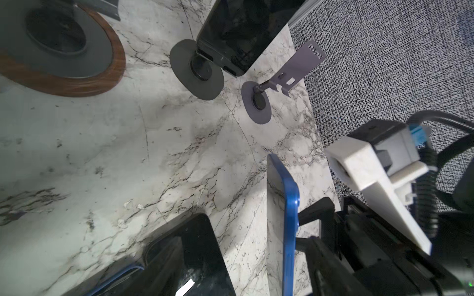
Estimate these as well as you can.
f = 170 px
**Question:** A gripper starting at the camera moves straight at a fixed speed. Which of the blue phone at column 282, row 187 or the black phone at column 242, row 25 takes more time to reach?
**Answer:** the black phone

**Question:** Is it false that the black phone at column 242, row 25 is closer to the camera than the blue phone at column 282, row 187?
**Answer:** yes

